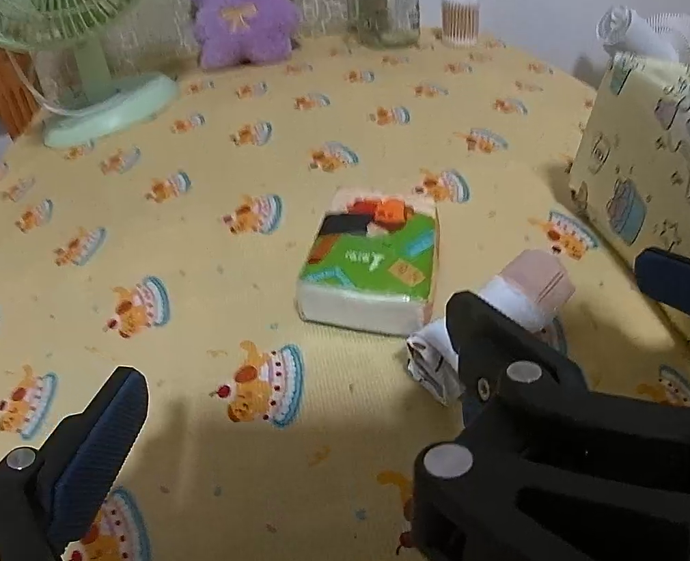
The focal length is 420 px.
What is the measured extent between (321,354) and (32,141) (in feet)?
1.500

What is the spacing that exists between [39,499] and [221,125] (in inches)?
13.49

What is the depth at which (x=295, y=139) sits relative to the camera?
12.26 inches

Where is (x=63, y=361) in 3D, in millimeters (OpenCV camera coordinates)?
(-136, 42, 169)

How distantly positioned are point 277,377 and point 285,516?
58 millimetres

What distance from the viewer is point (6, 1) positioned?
198mm

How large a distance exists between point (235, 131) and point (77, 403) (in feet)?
0.842

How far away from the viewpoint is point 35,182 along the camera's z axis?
0.993 ft

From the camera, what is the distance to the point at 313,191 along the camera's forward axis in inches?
10.17

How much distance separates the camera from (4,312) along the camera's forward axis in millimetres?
191

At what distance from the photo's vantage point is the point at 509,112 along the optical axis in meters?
0.338

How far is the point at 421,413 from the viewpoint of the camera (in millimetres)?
152

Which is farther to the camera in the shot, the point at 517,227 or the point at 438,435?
the point at 517,227

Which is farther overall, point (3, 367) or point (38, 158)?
point (38, 158)

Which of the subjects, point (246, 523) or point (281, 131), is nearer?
point (246, 523)

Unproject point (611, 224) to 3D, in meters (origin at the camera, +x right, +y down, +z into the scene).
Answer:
(0.150, -0.028, 0.200)

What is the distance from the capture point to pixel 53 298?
7.86 inches
